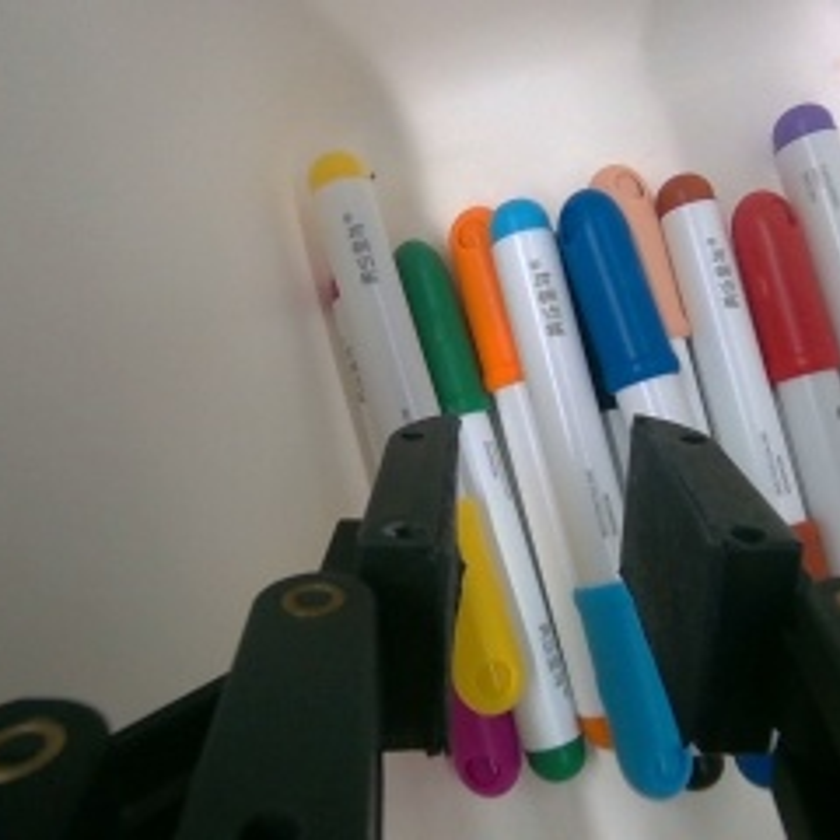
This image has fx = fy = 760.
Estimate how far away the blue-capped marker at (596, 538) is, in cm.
17.2
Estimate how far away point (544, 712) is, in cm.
17.6
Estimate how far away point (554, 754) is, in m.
0.176
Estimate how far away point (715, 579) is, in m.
0.072
